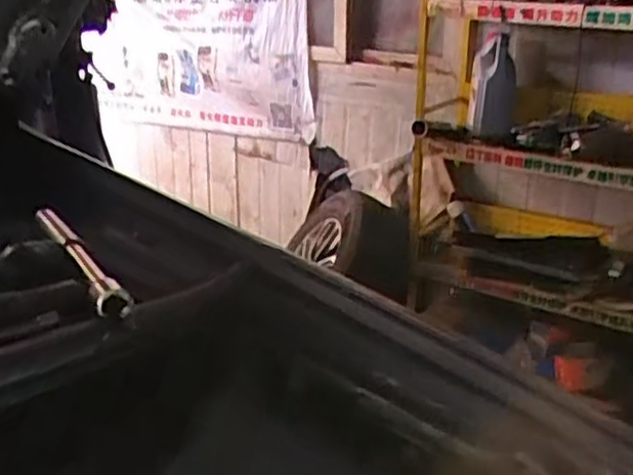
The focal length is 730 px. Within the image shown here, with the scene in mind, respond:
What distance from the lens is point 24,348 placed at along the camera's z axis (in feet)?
1.36

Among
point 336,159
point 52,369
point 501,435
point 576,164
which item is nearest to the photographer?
point 52,369

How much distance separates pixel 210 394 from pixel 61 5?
0.32 metres

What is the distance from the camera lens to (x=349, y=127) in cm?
242.1

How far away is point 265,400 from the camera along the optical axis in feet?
1.70

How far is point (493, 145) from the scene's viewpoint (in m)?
1.91

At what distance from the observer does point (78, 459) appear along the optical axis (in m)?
0.47

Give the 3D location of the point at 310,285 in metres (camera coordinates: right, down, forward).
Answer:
(-0.004, 0.037, 0.558)

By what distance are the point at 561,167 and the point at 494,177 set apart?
0.25 metres

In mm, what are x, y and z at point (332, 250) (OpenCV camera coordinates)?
(52, 42, 2355)

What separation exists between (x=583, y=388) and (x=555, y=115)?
0.81 metres

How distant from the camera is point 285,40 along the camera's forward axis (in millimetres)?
2347

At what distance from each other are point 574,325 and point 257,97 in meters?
1.34

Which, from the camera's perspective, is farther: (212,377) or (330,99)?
(330,99)

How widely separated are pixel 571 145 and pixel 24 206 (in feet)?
4.79

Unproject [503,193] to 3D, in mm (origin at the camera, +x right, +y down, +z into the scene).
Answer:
(551, -128, 2135)

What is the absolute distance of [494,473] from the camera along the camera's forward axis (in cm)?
46.1

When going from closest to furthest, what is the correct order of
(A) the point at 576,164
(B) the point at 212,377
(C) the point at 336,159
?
(B) the point at 212,377 < (A) the point at 576,164 < (C) the point at 336,159

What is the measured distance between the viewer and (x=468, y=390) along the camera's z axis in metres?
0.47

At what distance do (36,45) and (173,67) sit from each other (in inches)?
87.75

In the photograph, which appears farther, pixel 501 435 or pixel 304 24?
pixel 304 24

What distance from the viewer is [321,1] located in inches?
86.99

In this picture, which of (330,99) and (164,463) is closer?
(164,463)
